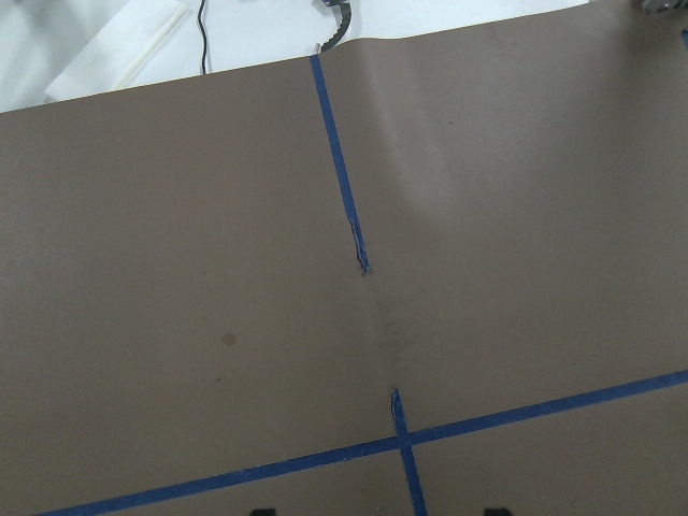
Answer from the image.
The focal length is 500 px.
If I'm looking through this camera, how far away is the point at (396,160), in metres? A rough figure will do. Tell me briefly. The camera is 0.50 m from the point at (396,160).
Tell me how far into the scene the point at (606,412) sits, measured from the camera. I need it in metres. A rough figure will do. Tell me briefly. The camera is 0.42 m from the point at (606,412).
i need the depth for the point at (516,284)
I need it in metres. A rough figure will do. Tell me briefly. About 0.45 m from the camera.
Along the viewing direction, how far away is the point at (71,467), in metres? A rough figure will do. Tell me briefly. Around 0.41 m.
